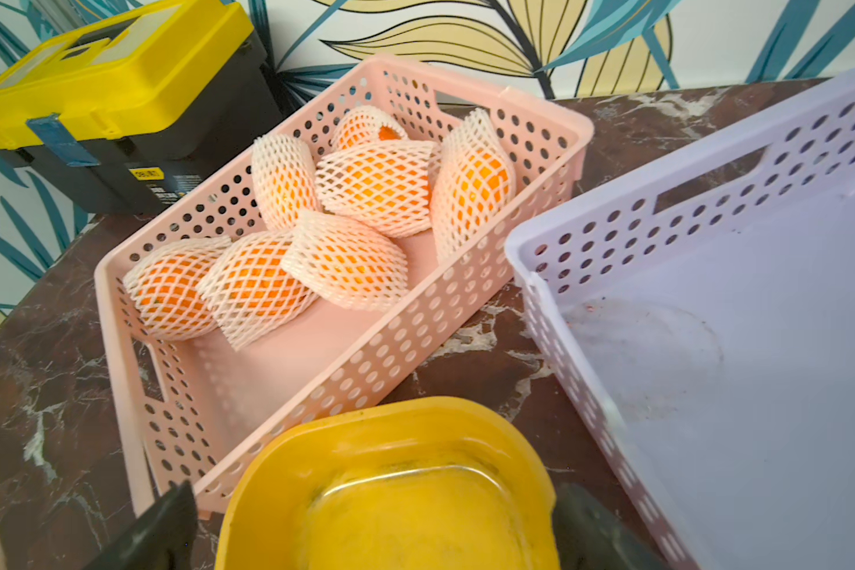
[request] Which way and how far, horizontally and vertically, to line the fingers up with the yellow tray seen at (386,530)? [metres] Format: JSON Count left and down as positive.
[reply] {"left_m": -0.008, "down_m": 0.141}
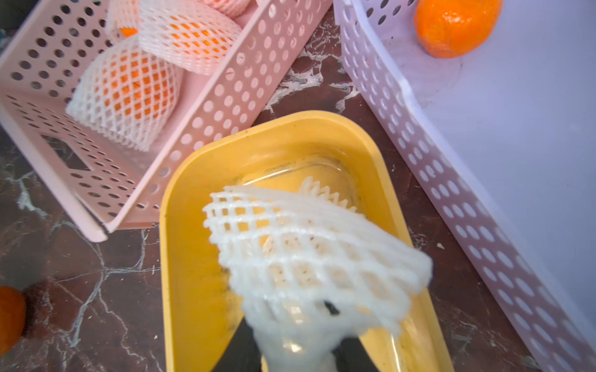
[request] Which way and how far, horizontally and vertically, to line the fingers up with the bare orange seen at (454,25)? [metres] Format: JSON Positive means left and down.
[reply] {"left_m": -0.124, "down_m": -0.118}
